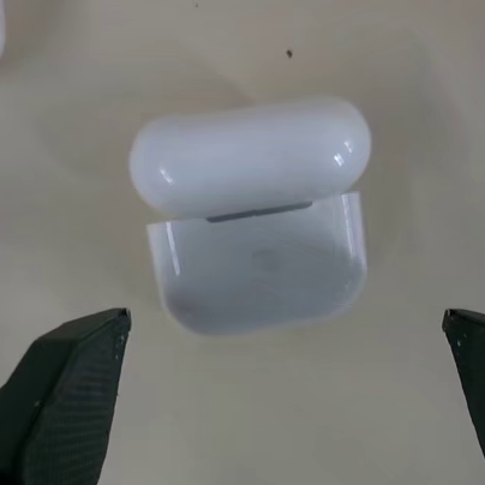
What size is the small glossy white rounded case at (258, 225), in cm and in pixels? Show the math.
Actual span ≈ 4.7 cm
Edges: (244, 109), (271, 326)
Span in the image = √((271 − 244)² + (326 − 109)²) = 219 px
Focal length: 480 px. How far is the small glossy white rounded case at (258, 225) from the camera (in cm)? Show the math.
Depth = focal length × actual span / span in the image = 480 × 4.7 / 219 = 10.3 cm
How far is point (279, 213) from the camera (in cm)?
10.5
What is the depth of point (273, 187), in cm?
9.3
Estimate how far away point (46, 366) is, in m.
0.068
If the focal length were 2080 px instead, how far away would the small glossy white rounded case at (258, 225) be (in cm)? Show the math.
Depth = focal length × actual span / span in the image = 2080 × 4.7 / 219 = 44.6 cm
